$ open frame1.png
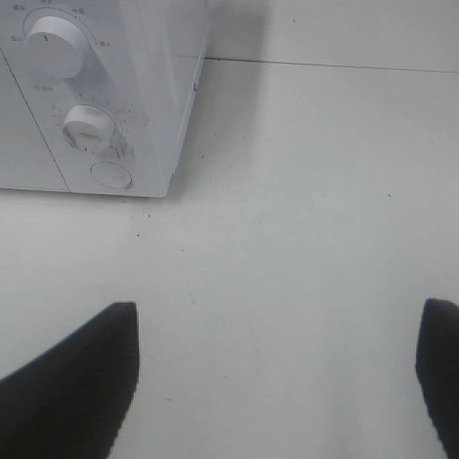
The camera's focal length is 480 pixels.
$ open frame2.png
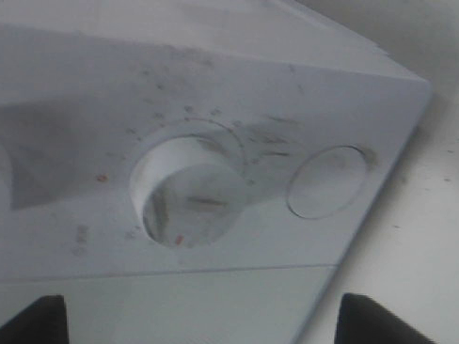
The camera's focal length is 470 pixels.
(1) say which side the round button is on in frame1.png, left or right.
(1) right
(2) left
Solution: 2
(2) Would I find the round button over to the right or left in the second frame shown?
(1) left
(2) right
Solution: 2
